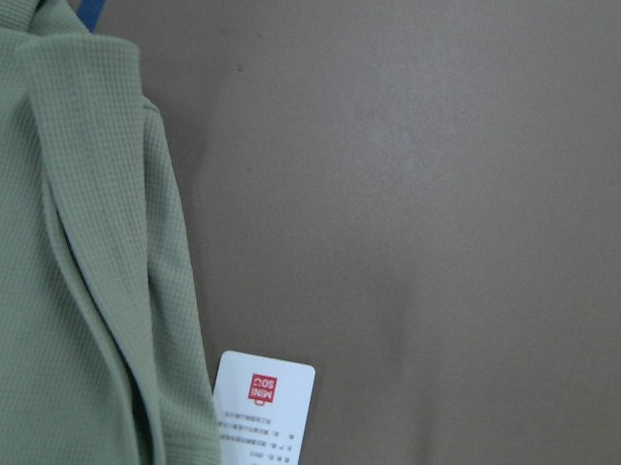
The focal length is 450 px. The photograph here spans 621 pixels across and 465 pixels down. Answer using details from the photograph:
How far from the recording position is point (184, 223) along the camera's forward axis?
0.658 feet

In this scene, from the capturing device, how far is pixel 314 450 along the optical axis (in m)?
0.190

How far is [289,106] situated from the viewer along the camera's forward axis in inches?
8.59

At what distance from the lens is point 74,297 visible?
0.182 meters

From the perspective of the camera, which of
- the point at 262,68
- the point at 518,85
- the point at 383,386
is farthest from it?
the point at 518,85

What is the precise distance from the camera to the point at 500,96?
0.238 m

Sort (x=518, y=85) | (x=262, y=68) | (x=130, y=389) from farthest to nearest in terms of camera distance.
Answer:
(x=518, y=85) → (x=262, y=68) → (x=130, y=389)

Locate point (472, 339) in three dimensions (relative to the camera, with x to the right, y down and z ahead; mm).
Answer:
(75, 51, 209)

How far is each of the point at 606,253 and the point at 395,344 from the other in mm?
122

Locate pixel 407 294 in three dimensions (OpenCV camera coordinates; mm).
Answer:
(44, 30, 209)

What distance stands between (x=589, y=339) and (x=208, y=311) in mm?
182

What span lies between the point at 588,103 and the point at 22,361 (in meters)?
0.301

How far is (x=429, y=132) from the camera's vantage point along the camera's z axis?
22.7 centimetres

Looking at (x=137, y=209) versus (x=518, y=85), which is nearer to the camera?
(x=137, y=209)

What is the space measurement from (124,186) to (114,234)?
0.067 feet

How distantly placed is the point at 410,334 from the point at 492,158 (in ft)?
0.328

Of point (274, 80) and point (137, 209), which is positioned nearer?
point (137, 209)

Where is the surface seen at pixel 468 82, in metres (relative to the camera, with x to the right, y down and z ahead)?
(0.082, -0.078, 0.236)

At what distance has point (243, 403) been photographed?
0.620ft

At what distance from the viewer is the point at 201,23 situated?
0.719ft

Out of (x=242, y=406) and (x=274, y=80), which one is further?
(x=274, y=80)

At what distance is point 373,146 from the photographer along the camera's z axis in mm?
221
